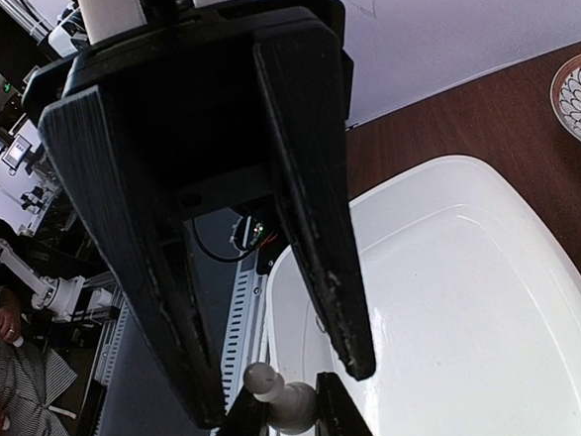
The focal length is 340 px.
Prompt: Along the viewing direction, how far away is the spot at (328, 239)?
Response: Relative to the camera, the spot at (328, 239) sits at a depth of 2.5 in.

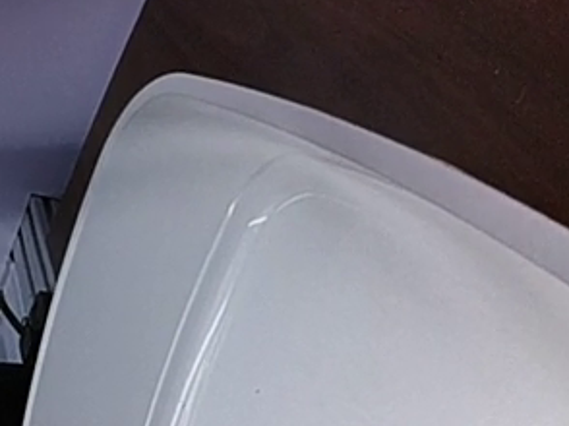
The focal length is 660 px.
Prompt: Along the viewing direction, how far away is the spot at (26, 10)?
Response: Relative to the camera, the spot at (26, 10) sits at a depth of 18.9 in.

